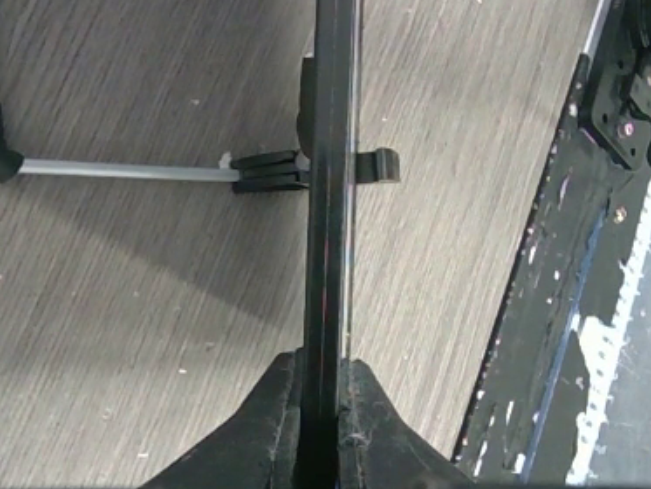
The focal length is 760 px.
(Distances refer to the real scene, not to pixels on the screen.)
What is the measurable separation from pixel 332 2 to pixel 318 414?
0.194 ft

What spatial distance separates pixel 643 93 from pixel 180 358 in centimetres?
36.2

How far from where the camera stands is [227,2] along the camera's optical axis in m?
0.304

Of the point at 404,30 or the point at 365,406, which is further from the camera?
the point at 404,30

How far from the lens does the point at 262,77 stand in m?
0.316

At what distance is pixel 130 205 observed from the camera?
278 mm

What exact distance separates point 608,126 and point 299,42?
0.240 metres

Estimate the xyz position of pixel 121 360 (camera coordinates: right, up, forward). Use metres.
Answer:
(-0.075, -0.043, 0.276)

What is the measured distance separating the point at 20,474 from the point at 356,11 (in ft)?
0.692

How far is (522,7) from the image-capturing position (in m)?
0.432

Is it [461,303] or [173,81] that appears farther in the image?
[461,303]

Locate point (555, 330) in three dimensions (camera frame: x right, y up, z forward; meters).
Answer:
(0.140, -0.053, 0.457)

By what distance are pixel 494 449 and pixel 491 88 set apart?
7.91 inches

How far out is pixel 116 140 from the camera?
0.274 meters

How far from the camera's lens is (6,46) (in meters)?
0.249

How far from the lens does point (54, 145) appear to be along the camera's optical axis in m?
0.260

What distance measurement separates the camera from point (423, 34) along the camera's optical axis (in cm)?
38.0

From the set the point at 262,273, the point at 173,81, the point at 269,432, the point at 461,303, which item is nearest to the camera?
the point at 269,432

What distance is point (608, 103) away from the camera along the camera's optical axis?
1.559ft

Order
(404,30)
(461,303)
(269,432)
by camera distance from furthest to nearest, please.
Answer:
(461,303)
(404,30)
(269,432)

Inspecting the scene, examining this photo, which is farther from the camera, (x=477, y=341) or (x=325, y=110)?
(x=477, y=341)

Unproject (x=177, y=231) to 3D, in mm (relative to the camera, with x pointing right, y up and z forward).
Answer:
(-57, 5, 290)

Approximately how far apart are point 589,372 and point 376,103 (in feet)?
0.794
